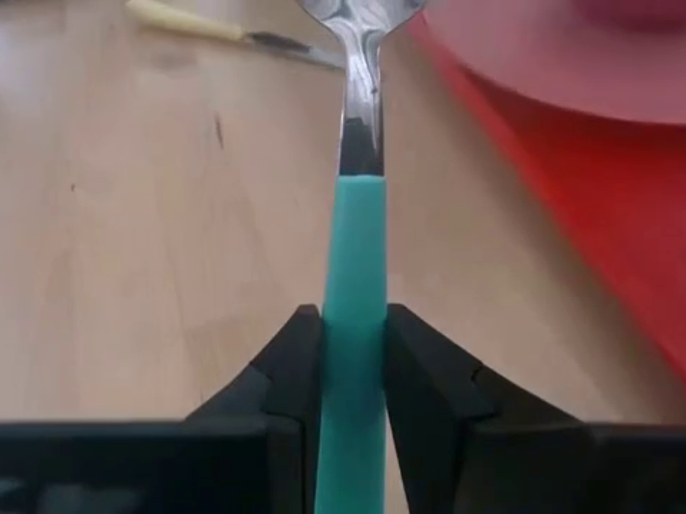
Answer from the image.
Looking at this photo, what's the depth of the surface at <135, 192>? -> 24.7 cm.
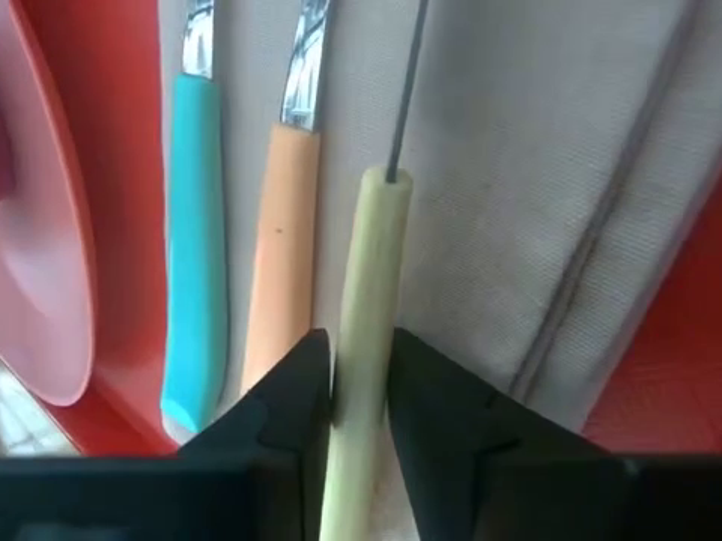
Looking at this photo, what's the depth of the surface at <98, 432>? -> 23.9 cm.
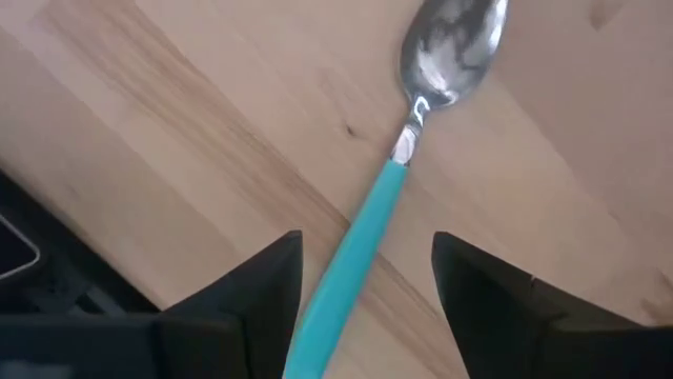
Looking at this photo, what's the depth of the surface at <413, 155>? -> 15.8 cm.
